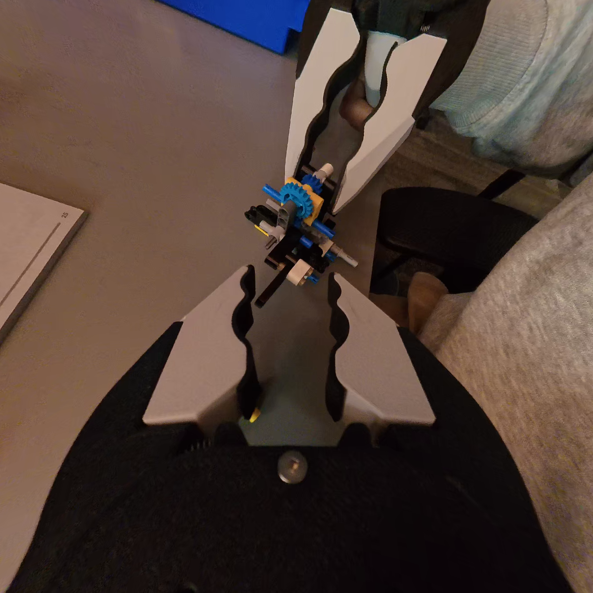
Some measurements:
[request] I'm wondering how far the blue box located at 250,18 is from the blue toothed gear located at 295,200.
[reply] 245 millimetres
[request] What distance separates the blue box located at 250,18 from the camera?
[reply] 244 millimetres
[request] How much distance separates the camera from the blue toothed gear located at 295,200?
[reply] 140 millimetres
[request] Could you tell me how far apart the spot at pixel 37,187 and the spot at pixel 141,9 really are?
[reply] 218 millimetres
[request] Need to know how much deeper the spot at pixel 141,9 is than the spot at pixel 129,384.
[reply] 168 millimetres
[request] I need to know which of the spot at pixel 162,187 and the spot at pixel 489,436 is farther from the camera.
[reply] the spot at pixel 162,187
